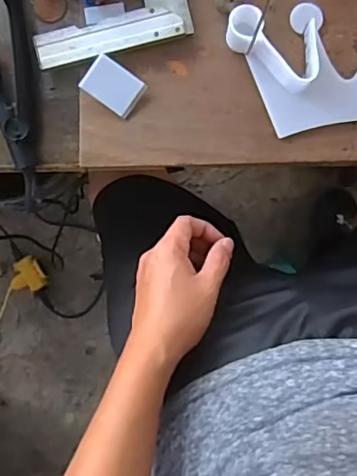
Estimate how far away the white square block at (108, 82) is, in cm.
51.6
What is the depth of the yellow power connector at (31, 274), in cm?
124.3
